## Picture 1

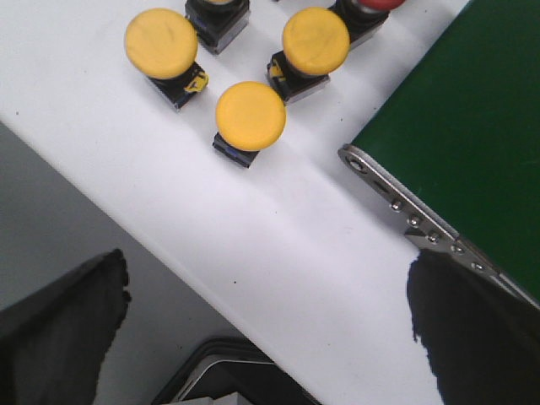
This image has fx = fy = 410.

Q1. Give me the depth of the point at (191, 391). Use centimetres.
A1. 90.1 cm

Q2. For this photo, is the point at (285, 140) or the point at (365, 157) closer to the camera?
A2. the point at (365, 157)

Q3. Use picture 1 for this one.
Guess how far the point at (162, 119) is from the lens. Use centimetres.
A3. 29.0 cm

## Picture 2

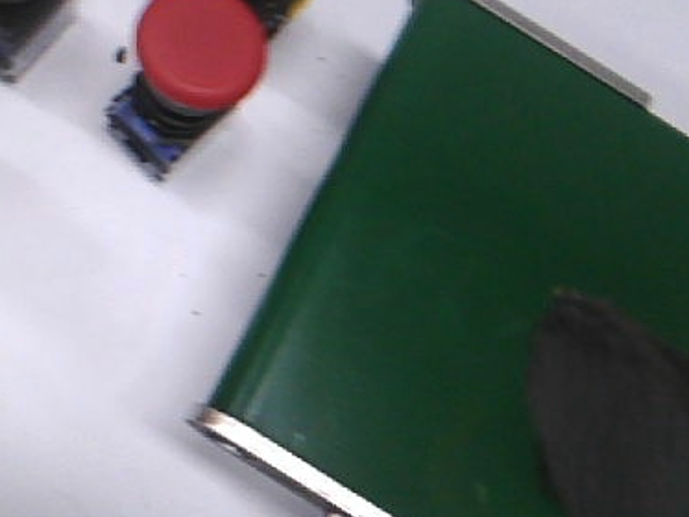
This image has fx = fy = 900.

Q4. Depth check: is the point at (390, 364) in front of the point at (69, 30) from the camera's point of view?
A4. yep

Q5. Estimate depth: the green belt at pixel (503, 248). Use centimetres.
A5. 27.1 cm

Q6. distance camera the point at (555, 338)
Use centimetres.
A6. 11.9 cm

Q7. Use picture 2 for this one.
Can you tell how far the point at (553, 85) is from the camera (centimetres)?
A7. 28.8 cm

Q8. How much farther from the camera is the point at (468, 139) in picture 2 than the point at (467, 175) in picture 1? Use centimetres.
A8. 3.8 cm

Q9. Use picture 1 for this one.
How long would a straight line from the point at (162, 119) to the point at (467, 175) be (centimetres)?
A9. 19.9 cm

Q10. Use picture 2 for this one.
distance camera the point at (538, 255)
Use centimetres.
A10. 27.5 cm

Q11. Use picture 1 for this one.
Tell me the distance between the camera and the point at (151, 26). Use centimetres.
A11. 21.9 cm

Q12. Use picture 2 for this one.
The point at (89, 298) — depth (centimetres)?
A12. 29.6 cm

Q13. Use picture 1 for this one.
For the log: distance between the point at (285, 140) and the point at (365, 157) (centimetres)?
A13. 8.2 cm

